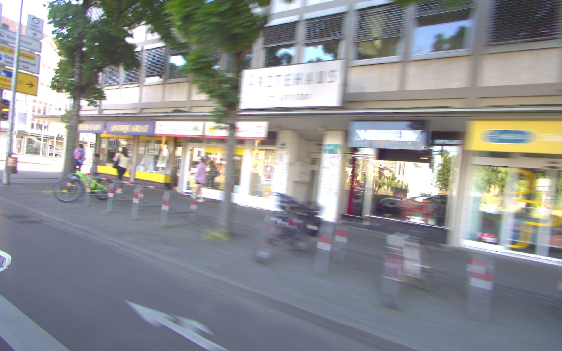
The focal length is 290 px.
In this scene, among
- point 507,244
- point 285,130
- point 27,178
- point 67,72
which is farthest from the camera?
point 27,178

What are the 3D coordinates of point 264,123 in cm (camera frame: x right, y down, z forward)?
(-56, -181, 907)

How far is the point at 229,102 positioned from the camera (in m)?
6.06

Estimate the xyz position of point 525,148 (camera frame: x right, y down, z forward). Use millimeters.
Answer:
(4954, -691, 5882)

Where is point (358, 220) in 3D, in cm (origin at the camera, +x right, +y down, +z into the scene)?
(249, 119, 945)

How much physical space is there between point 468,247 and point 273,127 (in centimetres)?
696

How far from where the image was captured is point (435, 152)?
9093mm

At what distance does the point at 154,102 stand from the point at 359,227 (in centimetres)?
1131

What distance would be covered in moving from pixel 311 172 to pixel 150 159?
8.44 m

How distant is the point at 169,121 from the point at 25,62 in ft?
23.2

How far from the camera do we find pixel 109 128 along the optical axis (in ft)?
43.5

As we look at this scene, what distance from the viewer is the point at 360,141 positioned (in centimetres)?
753

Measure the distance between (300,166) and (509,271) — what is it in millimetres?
7168

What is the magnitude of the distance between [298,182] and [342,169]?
2.73 meters

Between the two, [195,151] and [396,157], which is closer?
[396,157]

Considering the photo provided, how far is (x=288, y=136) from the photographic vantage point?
10.4 meters

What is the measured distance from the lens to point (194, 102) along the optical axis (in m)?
12.8

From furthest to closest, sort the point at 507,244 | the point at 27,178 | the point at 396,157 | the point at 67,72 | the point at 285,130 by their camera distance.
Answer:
the point at 27,178, the point at 67,72, the point at 285,130, the point at 396,157, the point at 507,244

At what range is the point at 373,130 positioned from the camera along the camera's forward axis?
289 inches

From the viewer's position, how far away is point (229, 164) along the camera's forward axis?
610cm

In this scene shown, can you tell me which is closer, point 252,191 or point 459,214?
point 459,214

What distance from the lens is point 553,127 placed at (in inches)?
223

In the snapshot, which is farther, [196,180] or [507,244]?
[196,180]
